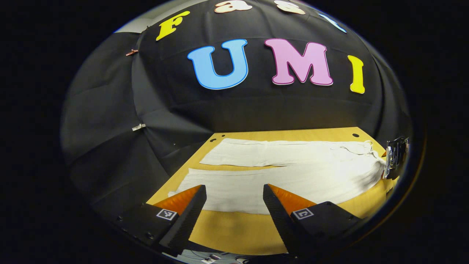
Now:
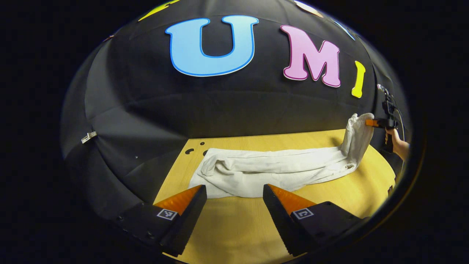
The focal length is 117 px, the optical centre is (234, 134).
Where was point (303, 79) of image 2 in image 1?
[291, 83]
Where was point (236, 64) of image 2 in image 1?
[237, 79]
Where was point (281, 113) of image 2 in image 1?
[279, 112]
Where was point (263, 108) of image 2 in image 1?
[264, 108]
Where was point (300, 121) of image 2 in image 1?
[299, 119]
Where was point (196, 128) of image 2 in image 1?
[218, 125]
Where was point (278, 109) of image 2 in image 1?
[275, 108]
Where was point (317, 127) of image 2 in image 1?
[319, 124]
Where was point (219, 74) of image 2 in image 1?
[228, 87]
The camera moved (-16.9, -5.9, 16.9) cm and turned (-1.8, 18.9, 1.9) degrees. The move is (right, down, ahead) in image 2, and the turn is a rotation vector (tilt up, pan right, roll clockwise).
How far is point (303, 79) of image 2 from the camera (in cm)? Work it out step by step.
Match in image 1: (291, 83)
Lens distortion: too large to triangulate
Depth by eye ≈ 35.8 cm
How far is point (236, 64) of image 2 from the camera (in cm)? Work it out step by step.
Match in image 1: (237, 79)
Lens distortion: too large to triangulate
Depth by eye ≈ 32.5 cm
